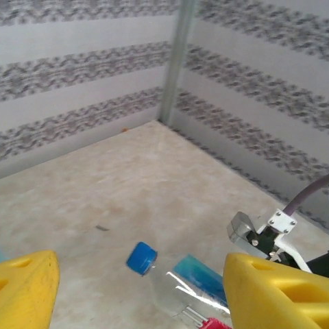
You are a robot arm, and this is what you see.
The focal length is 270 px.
> In the photo, does the blue-capped bottle near 188,288 appear to the left of the hand? Return a boolean.
False
> What is the projected distance from the fingertips to the blue-capped bottle near 188,288 along the approach direction? Tell me briefly.
4.9 inches more.
> For alignment with the blue-capped bottle near 188,288, how much vertical motion in the tool frame does the gripper need? Tell me briefly.
Jog 6.4 inches down.
